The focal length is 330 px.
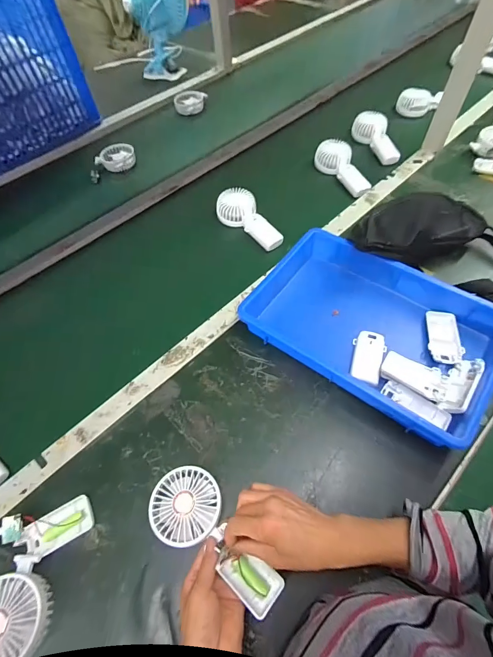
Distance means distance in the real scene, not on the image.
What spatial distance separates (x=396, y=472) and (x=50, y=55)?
48.53 inches

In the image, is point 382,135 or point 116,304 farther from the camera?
point 382,135

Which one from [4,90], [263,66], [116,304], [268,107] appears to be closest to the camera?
[116,304]

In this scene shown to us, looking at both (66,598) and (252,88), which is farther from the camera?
(252,88)

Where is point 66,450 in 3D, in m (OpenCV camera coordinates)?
(-0.270, 0.182, 0.494)

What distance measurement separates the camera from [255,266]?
741 millimetres

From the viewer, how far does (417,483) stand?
1.450 feet

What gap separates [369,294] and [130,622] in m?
0.61

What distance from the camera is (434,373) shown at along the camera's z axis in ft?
1.64

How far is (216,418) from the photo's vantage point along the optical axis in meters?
0.51

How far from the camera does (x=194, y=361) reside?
56.5 cm

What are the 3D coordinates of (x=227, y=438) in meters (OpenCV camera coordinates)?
(-0.029, 0.164, 0.492)

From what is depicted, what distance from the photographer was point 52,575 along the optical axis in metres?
0.41

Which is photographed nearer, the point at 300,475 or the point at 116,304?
the point at 300,475

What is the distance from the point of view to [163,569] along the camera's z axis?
41.0 cm

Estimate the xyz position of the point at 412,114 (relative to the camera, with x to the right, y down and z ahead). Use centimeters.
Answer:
(50.1, -64.5, 99.2)

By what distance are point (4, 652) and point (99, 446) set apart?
0.732 ft

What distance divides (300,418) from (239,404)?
9.7cm

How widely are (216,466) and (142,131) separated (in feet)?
3.22

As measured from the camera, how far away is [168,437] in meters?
0.50

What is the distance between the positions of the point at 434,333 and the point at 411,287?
0.10 metres

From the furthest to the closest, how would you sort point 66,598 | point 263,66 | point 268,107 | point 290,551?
point 268,107 > point 263,66 > point 66,598 > point 290,551

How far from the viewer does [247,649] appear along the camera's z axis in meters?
0.37
